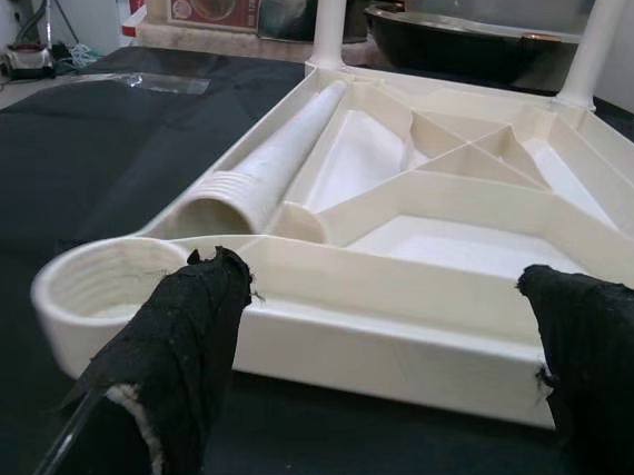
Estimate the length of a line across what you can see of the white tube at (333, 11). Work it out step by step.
Actual size: about 3.2 cm
Endpoints: (317, 10), (345, 12)
Size in the image = sqrt((345 - 317)^2 + (12 - 10)^2) = 28 px
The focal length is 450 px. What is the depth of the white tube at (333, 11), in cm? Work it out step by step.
Depth = focal length * actual size / size in the image = 450 * 3.2 / 28 = 51.4 cm
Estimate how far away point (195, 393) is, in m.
0.07
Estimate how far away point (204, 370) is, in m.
0.07
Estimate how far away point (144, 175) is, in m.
0.31
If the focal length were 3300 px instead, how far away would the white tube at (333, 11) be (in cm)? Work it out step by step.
Depth = focal length * actual size / size in the image = 3300 * 3.2 / 28 = 377.1 cm
